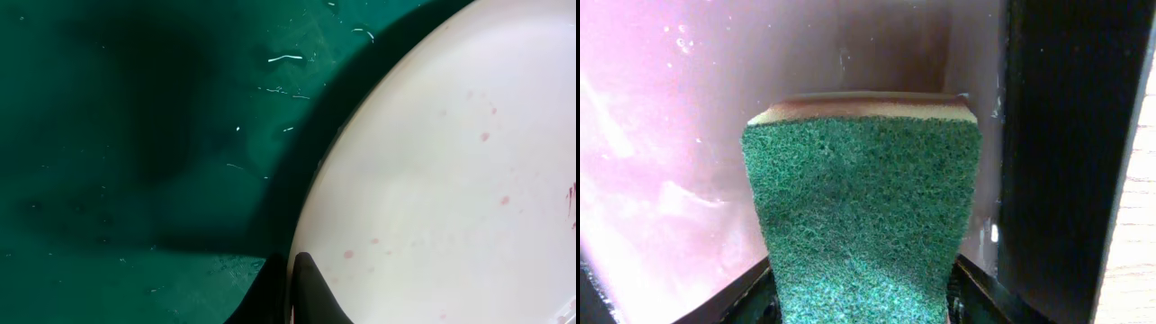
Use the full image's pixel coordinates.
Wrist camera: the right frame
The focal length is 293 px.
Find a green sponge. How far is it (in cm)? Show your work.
Location: (863, 216)
Edge pixels: (756, 207), (970, 207)
Span in pixels = 970 - 756 = 214 px
True span ≈ 5.2 cm
Depth = focal length × true span / span in pixels = 293 × 5.2 / 214 = 7.1 cm
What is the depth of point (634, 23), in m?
0.088
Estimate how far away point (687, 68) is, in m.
0.092
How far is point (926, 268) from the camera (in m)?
0.077
